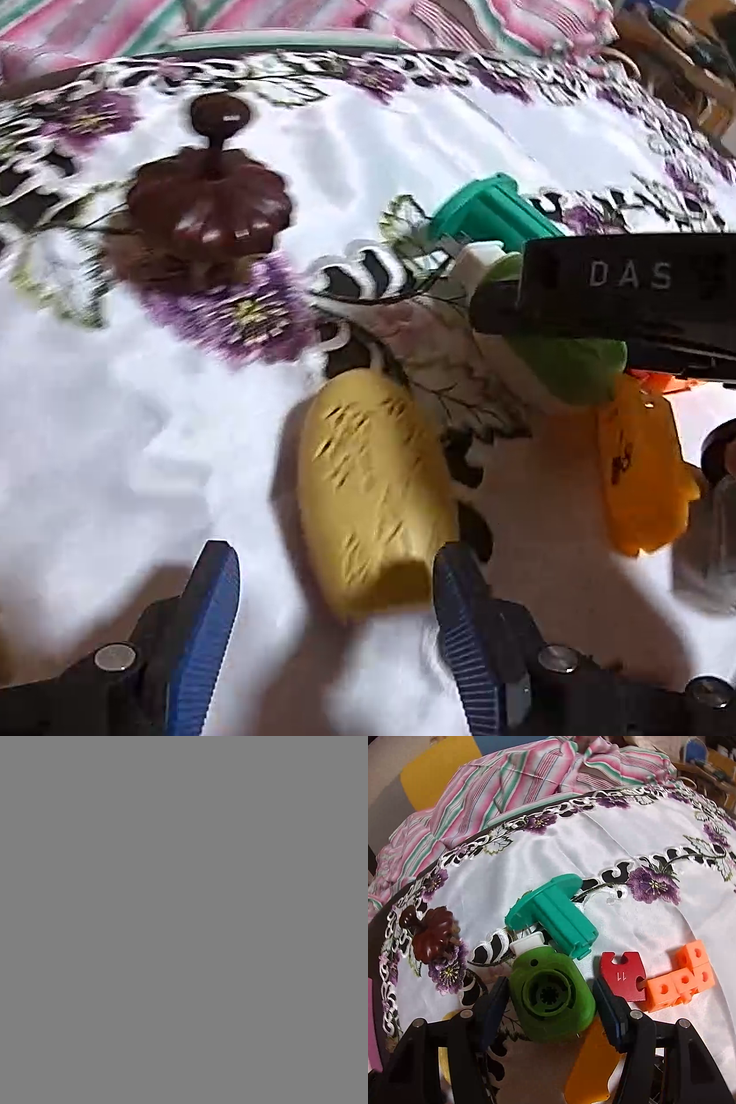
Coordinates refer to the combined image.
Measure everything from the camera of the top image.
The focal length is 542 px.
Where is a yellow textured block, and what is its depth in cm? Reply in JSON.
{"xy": [374, 497], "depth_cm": 14.2}
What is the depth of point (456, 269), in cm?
20.6
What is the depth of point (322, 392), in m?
0.16
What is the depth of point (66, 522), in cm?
13.8
